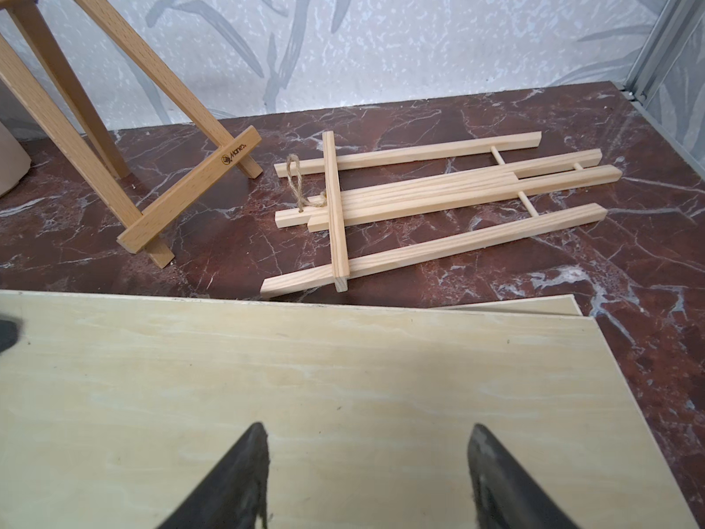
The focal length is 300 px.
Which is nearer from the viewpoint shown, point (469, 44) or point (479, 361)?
point (479, 361)

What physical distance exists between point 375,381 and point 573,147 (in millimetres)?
372

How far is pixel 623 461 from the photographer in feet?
0.573

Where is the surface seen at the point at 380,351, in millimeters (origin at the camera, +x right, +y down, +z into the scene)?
(22, 64, 231)

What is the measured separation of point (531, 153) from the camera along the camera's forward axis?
1.216 ft

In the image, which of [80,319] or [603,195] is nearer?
[80,319]

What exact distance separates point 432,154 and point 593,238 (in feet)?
0.657

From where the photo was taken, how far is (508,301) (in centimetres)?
25.7

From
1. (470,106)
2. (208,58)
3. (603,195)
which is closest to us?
(603,195)

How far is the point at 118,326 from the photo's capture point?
253mm

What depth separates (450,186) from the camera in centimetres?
33.6

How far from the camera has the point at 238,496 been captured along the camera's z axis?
7.5cm

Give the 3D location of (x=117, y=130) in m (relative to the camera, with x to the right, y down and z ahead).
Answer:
(-0.421, -0.225, 0.555)

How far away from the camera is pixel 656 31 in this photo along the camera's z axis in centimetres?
40.8

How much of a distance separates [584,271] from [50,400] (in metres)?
0.450

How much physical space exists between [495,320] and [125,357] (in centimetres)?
29.6

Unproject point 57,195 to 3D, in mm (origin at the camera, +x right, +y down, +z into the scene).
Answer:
(-436, -96, 460)

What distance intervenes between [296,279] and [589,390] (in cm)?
24.7

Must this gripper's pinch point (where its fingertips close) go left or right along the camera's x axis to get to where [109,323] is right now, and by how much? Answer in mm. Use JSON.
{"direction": "left", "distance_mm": 206}

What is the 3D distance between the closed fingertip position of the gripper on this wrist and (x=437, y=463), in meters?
0.126

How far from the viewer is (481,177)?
0.337m

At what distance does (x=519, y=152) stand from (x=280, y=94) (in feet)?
1.312

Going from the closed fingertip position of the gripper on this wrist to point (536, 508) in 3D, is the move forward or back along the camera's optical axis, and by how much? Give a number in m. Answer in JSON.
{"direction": "back", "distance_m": 0.034}

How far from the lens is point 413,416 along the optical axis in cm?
20.6

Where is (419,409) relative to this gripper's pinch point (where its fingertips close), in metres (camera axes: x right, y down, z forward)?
(0.043, 0.044, 0.113)

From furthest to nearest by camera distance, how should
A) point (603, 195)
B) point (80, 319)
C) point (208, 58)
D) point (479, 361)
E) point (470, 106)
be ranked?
1. point (208, 58)
2. point (470, 106)
3. point (603, 195)
4. point (80, 319)
5. point (479, 361)

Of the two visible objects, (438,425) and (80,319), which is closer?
(438,425)
